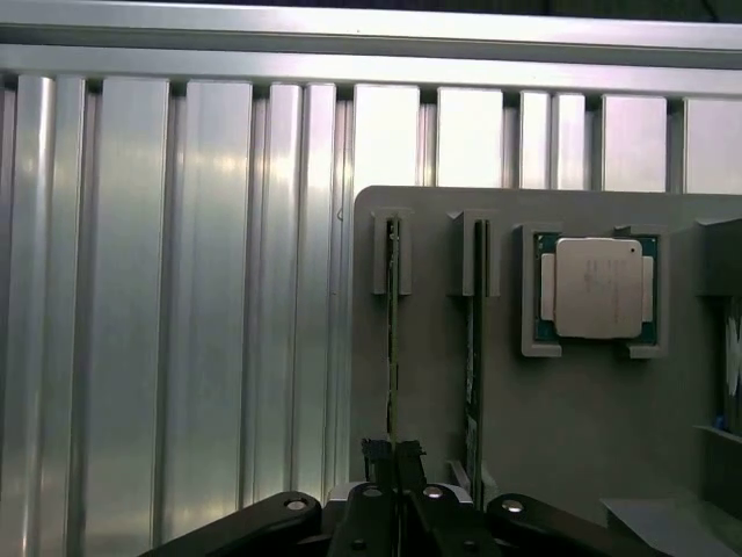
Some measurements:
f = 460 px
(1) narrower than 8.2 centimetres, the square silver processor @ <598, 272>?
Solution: yes
